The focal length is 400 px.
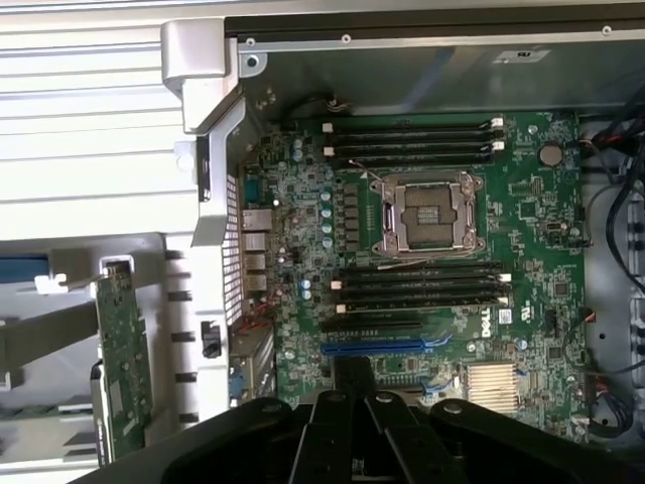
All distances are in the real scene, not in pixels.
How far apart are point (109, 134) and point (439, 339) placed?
0.363 m

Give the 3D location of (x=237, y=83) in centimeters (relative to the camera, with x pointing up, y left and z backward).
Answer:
(8.6, 4.5, -20.9)

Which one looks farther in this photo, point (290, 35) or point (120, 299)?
point (120, 299)

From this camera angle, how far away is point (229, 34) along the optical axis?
205 mm

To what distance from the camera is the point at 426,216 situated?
354 millimetres

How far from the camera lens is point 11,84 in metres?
0.374

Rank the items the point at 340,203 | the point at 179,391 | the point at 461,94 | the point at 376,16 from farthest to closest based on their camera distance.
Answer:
the point at 179,391
the point at 340,203
the point at 461,94
the point at 376,16

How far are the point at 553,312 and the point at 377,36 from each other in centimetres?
29.1

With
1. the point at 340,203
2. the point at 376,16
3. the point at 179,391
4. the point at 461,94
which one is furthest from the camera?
the point at 179,391

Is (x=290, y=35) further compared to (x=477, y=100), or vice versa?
(x=477, y=100)

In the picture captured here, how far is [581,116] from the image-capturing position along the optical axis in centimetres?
35.7

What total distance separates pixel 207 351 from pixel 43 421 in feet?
0.856

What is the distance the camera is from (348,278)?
0.350 meters

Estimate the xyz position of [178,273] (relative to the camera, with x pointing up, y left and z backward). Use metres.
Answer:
(-0.026, 0.137, -0.378)

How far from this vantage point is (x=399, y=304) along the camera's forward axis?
355 millimetres

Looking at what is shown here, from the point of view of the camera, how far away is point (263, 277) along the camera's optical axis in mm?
341

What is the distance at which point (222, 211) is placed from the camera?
0.221 meters

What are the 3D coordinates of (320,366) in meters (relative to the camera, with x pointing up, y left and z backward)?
(-0.108, 0.002, -0.359)

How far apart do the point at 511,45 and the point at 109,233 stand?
0.360 meters

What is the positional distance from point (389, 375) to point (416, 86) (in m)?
0.244

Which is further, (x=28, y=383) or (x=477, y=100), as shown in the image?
(x=28, y=383)

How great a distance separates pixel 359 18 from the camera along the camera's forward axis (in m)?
0.204

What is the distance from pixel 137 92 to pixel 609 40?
1.215ft
